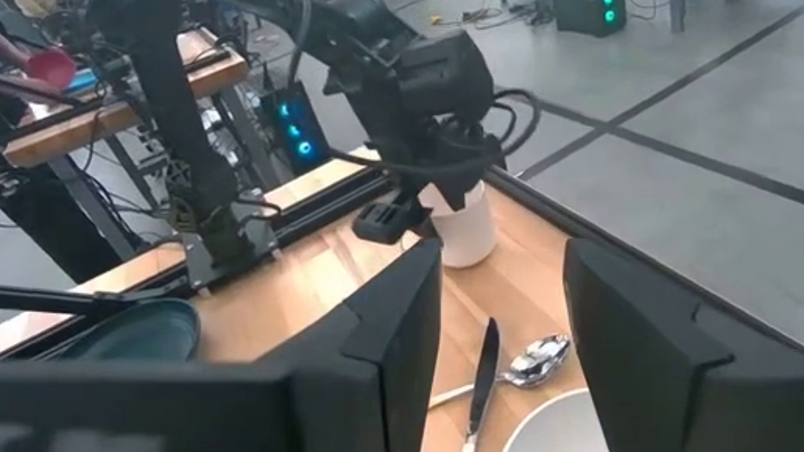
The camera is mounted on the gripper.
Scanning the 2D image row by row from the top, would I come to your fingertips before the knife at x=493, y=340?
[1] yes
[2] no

[1]

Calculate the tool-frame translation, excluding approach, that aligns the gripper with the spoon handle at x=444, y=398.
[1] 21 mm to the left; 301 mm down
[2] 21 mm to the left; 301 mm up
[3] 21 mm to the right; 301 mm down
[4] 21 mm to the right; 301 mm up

[1]

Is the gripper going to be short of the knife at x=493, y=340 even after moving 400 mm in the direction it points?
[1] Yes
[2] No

[2]

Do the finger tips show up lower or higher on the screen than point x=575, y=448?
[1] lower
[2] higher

[2]

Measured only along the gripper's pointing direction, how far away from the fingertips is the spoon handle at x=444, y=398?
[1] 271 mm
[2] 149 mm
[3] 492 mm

[1]

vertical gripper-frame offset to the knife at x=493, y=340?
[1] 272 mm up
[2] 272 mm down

[2]

